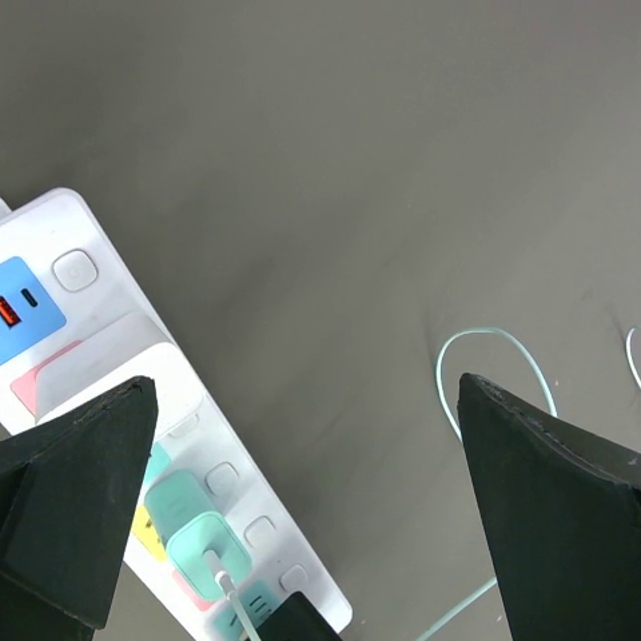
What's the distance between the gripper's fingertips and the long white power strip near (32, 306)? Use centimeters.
12.8
